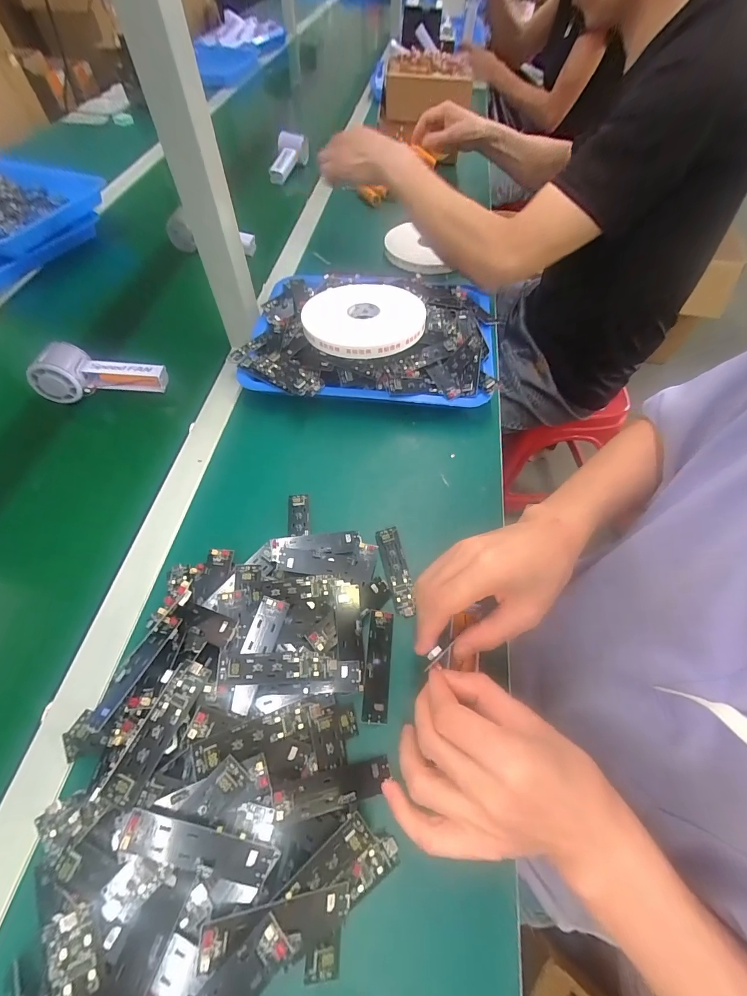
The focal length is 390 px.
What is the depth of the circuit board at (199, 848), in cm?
24.1
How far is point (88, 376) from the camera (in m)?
0.48
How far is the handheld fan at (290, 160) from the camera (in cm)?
87.8
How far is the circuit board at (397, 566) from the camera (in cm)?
38.9
